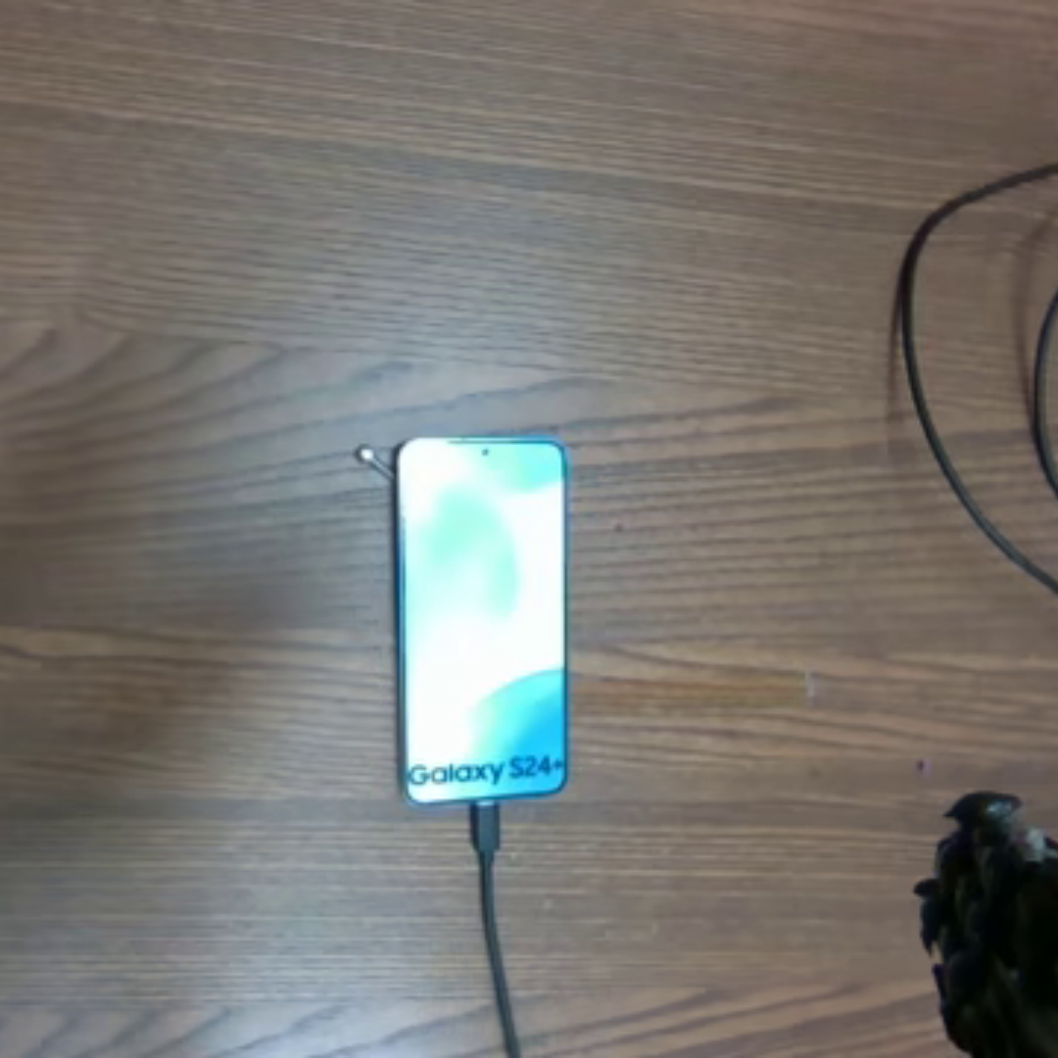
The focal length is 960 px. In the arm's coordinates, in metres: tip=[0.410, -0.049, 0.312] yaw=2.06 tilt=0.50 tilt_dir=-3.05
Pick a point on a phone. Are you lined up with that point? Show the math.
Phone: pixel (483, 527)
Spot straight below the gripper: (257, 607)
Gap right in the picture ~ 0.094 m
Gap up in the picture ~ 0.035 m
Picture right, in the arm's axes = (cos(yaw), sin(yaw)) = (cos(2.06), sin(2.06)) = (-0.470, 0.883)
Picture up, in the arm's axes = (-sin(yaw), cos(yaw)) = (-0.883, -0.470)
Move = gap right * picture right + gap up * picture up = 0.094 * (-0.470, 0.883) + 0.035 * (-0.883, -0.470) = (-0.075, 0.067) m
Goal = tip + move = (0.410, -0.049) + (-0.075, 0.067) = (0.335, 0.018) m
Length of the move = sqrt((-0.075)**2 + 0.067**2) = 0.101 m
Lined up (within 0.02 m)? 0.101 >= 0.02, so no
